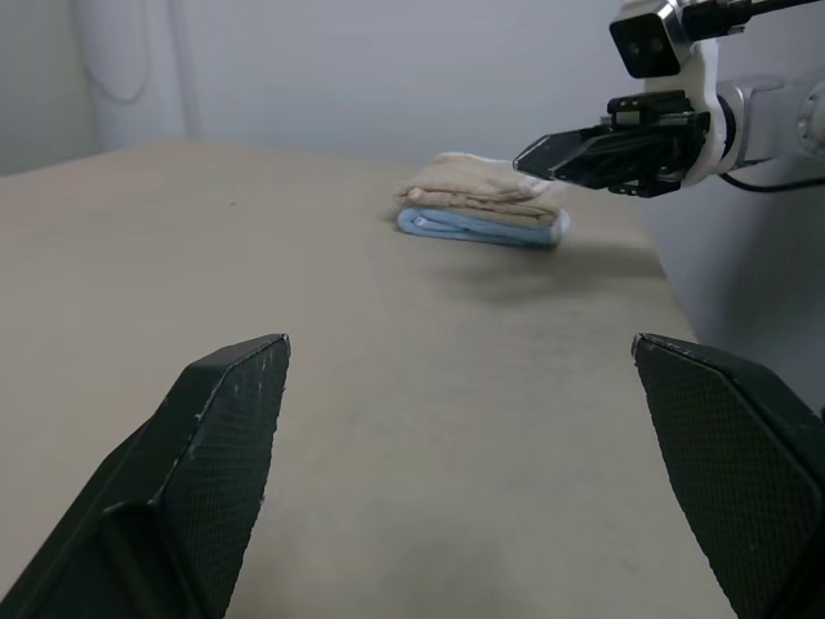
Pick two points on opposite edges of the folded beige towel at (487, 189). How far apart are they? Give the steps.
Actual size ≈ 14.8 cm
Edges: (414, 177), (562, 202)
Apparent size = √((562 - 414)² + (202 - 177)²) = 150 px
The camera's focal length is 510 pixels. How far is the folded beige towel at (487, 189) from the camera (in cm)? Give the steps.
Distance = focal length · actual size / apparent size = 510 · 14.8 / 150 = 50.3 cm
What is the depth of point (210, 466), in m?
0.066
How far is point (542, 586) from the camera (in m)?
0.183
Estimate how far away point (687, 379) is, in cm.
8.3
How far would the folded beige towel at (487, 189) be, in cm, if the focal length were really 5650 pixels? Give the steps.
Distance = focal length · actual size / apparent size = 5650 · 14.8 / 150 = 557.5 cm
